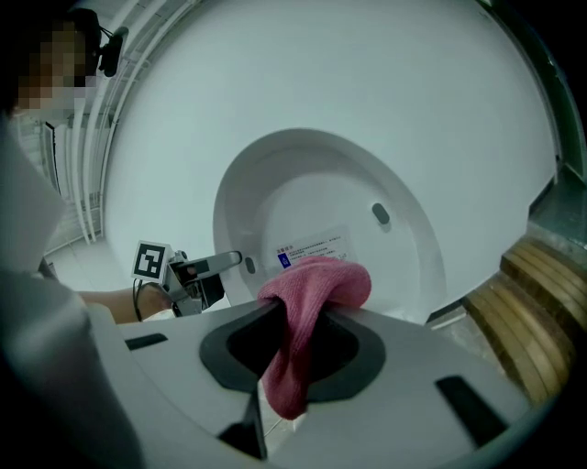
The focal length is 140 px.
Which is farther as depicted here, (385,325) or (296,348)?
(296,348)

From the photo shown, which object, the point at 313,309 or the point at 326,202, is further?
the point at 326,202

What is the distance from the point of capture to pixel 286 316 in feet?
0.296

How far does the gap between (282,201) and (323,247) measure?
152 millimetres

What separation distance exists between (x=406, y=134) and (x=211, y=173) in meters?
0.664

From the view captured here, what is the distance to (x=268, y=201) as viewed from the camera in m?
0.353

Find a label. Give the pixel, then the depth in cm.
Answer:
(312, 249), 33.6 cm

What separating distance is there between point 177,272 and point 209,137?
0.524m

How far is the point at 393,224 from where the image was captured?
285mm

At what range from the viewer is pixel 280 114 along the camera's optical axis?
1.184ft

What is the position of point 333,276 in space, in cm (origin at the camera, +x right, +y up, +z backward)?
(2.8, -3.2, -9.4)

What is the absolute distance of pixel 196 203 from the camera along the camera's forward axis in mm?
499

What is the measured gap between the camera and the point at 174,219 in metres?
0.562

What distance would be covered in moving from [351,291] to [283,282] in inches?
2.28

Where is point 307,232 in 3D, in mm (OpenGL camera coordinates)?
(33, -2, -333)

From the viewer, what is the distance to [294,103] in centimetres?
34.7

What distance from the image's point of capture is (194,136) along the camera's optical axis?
0.453m

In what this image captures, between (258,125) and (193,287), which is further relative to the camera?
(258,125)
